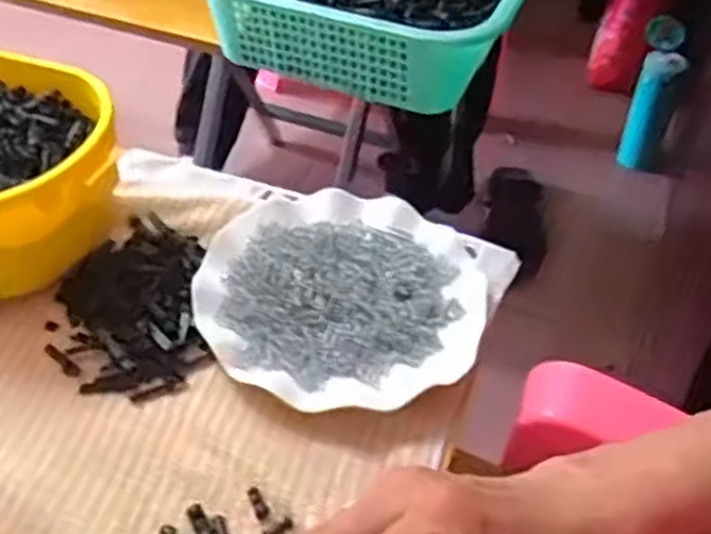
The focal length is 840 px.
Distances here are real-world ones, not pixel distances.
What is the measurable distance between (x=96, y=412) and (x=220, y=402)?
76 millimetres

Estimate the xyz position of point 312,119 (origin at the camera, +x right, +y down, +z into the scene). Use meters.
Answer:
(-0.073, -0.252, 1.422)

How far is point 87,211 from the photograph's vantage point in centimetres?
52.0

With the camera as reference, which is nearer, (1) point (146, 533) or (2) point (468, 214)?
(1) point (146, 533)

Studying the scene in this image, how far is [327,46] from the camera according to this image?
2.343ft

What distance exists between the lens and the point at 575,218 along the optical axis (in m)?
1.418

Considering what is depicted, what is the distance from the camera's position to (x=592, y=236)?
1.427 m

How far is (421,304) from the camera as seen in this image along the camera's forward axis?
1.817ft

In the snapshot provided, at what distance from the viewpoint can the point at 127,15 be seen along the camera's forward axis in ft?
3.287

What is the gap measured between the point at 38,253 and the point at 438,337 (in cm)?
25.6

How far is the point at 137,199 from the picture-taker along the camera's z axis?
0.630 meters

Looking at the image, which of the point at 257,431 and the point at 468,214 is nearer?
the point at 257,431

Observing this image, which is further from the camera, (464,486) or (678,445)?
(678,445)

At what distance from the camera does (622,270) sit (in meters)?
1.450

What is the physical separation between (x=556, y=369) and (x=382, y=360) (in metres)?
0.112

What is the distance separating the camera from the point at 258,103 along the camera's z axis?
4.625ft

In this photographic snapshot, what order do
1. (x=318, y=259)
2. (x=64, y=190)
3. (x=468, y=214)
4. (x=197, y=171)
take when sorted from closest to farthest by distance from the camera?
(x=64, y=190)
(x=318, y=259)
(x=197, y=171)
(x=468, y=214)

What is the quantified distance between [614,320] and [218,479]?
111.5 centimetres

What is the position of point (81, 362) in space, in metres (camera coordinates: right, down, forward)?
(-0.172, 0.059, 0.528)

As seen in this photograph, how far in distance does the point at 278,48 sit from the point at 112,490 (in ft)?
1.379

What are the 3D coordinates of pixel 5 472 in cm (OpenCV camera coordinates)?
(-19.7, 11.4, 47.8)

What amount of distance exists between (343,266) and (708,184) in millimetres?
885

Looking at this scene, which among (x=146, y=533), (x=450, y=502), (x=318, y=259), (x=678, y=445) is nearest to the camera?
(x=450, y=502)
